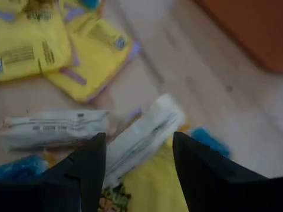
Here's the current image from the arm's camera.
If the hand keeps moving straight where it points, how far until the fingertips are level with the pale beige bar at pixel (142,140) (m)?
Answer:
0.010 m in the pointing direction.
